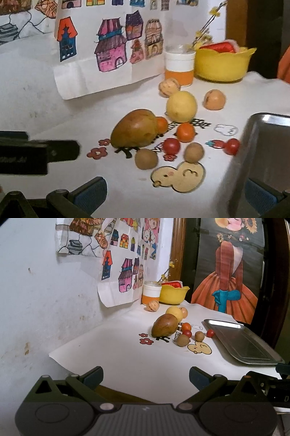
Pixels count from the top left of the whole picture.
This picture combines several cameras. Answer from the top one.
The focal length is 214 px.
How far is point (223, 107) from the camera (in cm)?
45.6
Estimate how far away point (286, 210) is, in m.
0.07
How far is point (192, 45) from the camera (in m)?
0.54
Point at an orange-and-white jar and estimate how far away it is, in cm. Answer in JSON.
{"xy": [179, 67], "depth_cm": 54.5}
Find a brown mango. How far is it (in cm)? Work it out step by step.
Location: (135, 131)
Edges: (114, 148), (155, 116)
Size in the image = √((155 - 114)² + (148 - 116)²) = 52 px
Actual size ≈ 7.7 cm
Depth = focal length × actual size / size in the image = 214 × 7.7 / 52 = 31.7 cm
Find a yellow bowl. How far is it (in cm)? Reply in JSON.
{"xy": [223, 63], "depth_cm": 55.3}
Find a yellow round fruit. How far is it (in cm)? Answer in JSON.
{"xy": [182, 106], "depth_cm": 36.2}
